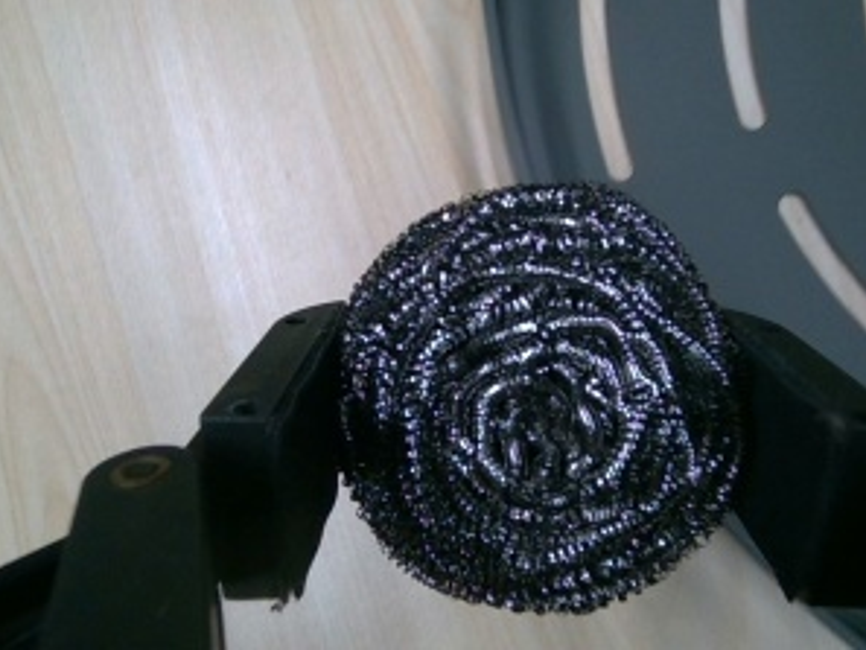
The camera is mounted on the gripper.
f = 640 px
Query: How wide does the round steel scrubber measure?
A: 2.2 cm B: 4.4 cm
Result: B
